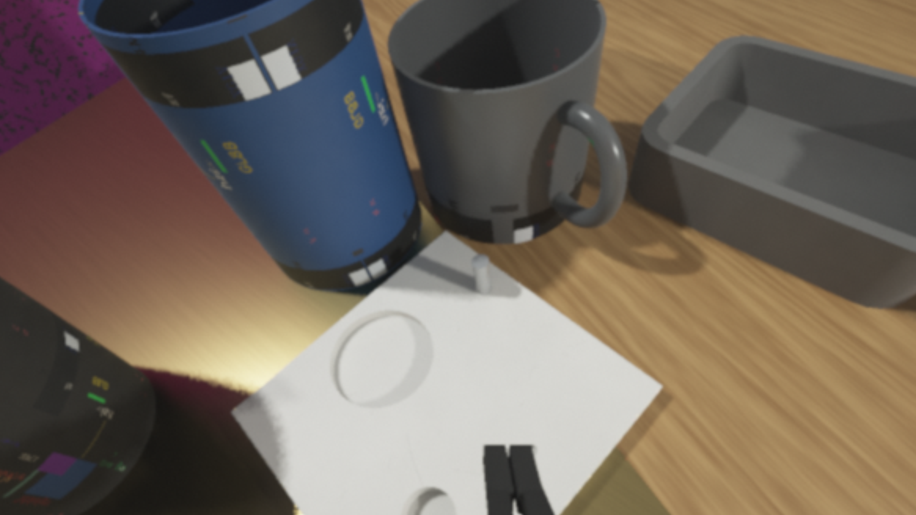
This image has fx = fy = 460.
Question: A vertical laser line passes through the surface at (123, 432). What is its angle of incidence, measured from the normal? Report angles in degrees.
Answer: 86°.

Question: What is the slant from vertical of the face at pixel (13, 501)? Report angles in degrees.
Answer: 4°.

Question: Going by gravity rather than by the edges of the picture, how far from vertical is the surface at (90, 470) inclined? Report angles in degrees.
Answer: 4°.

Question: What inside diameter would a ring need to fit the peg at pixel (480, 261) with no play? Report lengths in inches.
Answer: 0.3 inches.

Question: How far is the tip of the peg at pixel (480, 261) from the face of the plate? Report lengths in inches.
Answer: 0.9 inches.

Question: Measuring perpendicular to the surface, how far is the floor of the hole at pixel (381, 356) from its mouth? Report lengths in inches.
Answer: 0.2 inches.

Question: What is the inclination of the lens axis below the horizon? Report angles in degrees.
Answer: 53°.

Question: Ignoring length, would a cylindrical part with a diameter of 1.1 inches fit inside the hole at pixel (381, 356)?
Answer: Yes.

